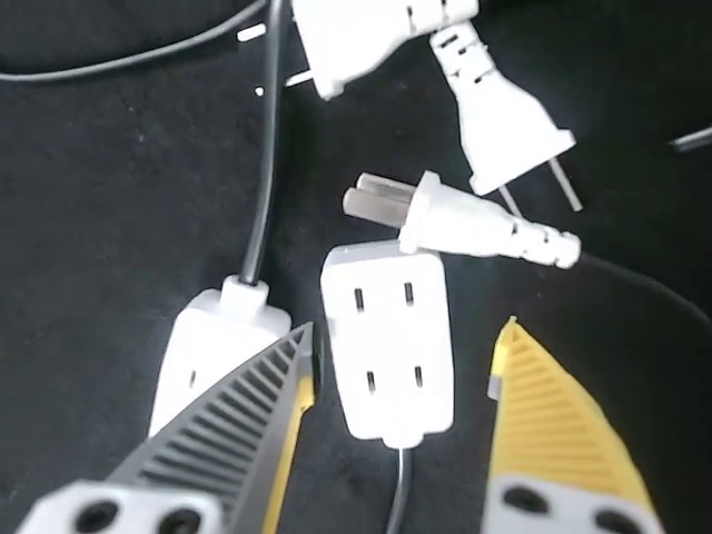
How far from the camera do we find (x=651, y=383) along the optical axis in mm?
142

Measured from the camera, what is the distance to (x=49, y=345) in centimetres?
15.4

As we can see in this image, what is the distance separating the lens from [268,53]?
122 mm

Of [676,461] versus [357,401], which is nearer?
[357,401]

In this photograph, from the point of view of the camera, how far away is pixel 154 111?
130 mm

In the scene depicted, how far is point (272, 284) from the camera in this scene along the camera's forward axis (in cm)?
14.2

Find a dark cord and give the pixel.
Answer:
[268, 167]

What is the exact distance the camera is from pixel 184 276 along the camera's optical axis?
14.4 centimetres

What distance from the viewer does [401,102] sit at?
12.4cm

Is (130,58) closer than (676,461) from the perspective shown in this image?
Yes

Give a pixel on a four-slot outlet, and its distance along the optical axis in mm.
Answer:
(391, 355), 125 mm

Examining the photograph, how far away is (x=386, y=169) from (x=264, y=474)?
0.077 metres

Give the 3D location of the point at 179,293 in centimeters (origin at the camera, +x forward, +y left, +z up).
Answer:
(14.5, 4.7, -0.9)

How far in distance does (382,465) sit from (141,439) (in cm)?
7.7

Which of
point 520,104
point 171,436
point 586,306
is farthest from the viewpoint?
point 586,306

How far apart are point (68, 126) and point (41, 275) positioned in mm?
45

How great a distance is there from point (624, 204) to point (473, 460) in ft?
0.281

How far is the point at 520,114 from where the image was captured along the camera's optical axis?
11.3 centimetres

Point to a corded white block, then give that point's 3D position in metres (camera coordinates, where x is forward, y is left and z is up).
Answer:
(210,346), at (0.129, 0.034, -0.022)

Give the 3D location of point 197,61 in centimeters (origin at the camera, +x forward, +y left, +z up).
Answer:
(12.5, 3.6, 4.9)
